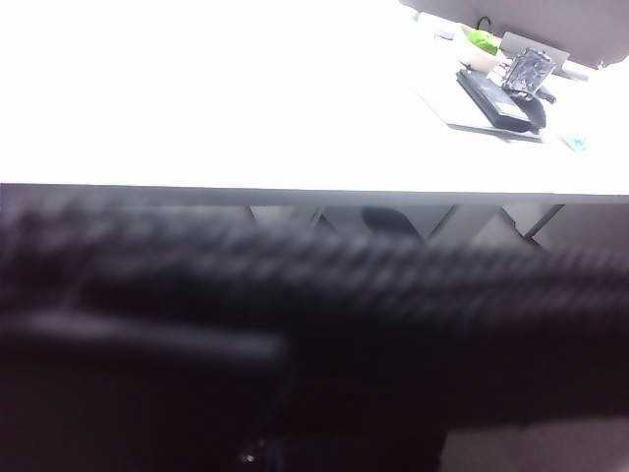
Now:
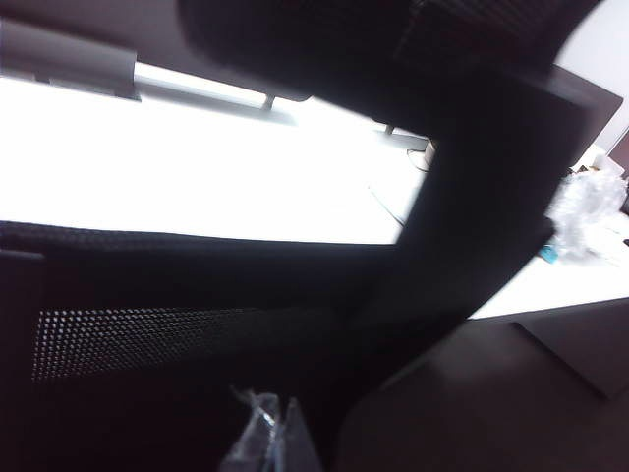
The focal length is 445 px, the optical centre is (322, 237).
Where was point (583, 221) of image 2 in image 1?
out of view
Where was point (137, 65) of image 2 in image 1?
out of view
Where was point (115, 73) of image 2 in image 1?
out of view
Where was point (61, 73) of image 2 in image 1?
out of view
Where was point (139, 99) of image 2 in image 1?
out of view
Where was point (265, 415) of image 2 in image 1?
on the gripper
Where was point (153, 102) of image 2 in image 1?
out of view
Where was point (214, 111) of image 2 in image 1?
out of view
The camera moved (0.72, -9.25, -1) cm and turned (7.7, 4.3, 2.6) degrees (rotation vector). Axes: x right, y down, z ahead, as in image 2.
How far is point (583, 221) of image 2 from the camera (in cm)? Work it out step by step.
Match in image 1: out of view, so can't triangulate
Depth ~ 108.2 cm
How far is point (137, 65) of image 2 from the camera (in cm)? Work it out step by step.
Match in image 1: out of view, so can't triangulate
Depth ~ 89.6 cm
